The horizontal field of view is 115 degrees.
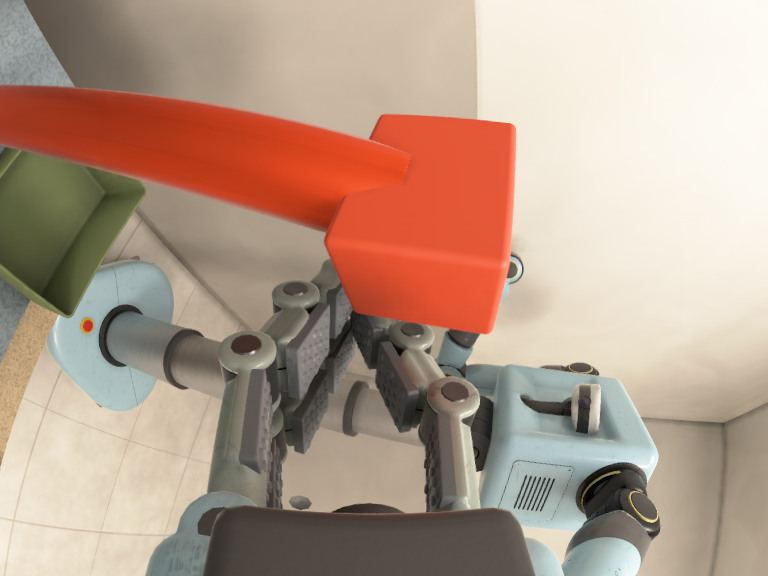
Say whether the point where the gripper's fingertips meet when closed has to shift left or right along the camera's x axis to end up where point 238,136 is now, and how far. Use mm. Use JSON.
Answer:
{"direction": "left", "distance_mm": 25}

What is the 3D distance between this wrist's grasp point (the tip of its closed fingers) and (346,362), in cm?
1.7

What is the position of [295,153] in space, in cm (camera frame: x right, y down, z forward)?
(-2.1, -3.2, 8.6)

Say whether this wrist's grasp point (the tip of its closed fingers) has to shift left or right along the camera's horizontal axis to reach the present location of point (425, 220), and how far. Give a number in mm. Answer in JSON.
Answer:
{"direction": "right", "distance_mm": 20}

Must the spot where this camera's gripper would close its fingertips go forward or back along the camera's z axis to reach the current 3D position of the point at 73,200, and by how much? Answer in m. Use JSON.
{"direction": "forward", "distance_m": 0.176}

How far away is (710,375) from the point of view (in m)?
1.17

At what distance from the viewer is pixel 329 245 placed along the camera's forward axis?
0.267ft

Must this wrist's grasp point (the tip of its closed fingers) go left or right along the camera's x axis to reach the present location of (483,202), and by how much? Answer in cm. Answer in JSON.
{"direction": "right", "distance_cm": 3.3}

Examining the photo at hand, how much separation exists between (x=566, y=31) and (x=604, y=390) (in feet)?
2.18

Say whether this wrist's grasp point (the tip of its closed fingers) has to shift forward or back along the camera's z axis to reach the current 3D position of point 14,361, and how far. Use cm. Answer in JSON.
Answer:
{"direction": "forward", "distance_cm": 16.3}

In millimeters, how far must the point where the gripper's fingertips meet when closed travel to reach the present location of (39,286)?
388

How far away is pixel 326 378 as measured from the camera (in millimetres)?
123

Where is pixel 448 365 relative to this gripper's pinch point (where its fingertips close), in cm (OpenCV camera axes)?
(17.0, 17.8, 76.9)

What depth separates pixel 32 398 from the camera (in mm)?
833

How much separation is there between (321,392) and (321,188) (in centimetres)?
6.6

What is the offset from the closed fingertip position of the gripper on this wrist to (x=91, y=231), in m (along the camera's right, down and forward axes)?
(-0.309, -0.074, 0.184)

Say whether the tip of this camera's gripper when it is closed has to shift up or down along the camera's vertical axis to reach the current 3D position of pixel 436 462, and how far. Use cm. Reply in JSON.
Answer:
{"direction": "down", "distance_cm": 2.9}

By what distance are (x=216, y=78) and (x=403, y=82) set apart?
1.282 ft

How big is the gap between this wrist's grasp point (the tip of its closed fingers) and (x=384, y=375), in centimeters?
3.4

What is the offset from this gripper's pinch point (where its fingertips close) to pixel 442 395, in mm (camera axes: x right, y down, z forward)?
(27, 17, -46)
